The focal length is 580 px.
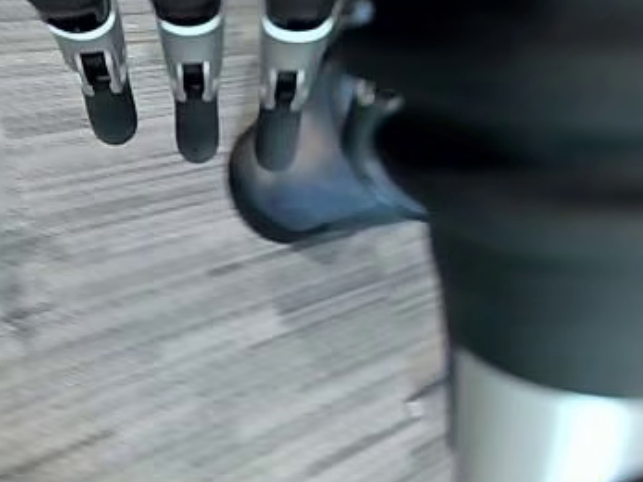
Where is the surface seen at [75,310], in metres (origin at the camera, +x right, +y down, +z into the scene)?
(-0.251, 0.071, 0.577)

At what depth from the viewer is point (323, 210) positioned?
670mm

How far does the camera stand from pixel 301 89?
163mm

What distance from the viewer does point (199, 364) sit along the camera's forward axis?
0.637 metres

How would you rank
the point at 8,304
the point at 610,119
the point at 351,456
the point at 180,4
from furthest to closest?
the point at 351,456
the point at 8,304
the point at 180,4
the point at 610,119

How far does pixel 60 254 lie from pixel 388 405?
1.460 ft

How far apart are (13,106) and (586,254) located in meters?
0.627

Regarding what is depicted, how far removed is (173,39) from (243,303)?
0.536 metres

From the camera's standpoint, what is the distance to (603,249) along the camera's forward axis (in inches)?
2.13

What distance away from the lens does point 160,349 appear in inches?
24.28

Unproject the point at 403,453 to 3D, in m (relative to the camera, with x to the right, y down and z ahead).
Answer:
(0.105, 0.276, 0.763)

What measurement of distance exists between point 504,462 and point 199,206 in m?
0.616

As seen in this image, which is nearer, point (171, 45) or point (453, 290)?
point (453, 290)

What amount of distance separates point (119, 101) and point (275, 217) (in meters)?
0.526

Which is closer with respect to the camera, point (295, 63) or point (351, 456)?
point (295, 63)

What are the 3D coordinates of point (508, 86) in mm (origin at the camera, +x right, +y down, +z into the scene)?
(16, -14, 52)

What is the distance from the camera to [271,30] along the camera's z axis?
5.54 inches

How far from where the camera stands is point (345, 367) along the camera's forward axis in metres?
0.734

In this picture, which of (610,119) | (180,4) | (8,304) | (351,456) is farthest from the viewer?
(351,456)

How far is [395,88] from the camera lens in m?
0.064

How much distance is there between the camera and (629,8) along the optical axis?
4.7 cm

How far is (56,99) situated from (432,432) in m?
0.621

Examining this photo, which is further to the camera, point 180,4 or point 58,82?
point 58,82
